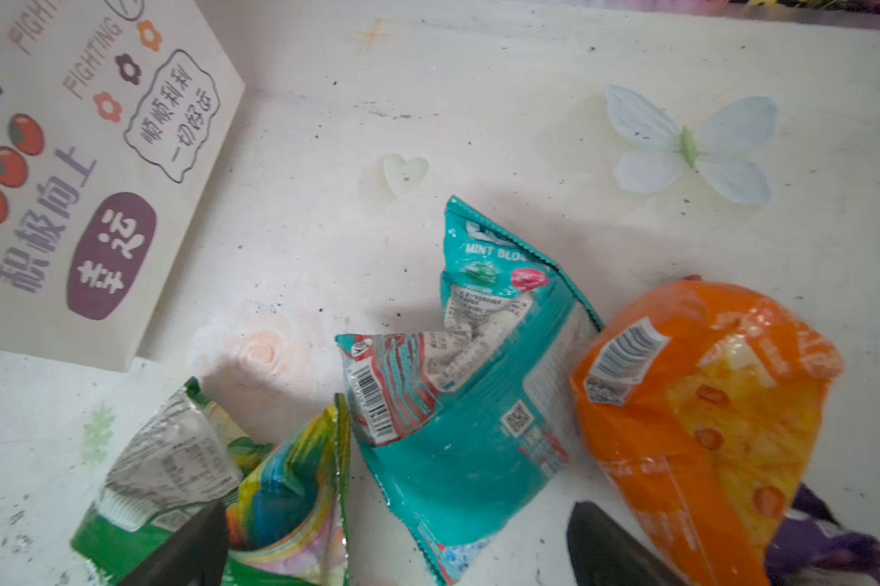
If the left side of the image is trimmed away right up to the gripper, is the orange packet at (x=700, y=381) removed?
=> No.
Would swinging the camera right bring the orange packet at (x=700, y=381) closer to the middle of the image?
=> Yes.
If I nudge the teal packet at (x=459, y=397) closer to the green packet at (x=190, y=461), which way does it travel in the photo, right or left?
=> Left.
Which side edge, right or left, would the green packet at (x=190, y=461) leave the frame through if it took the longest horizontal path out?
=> Right.
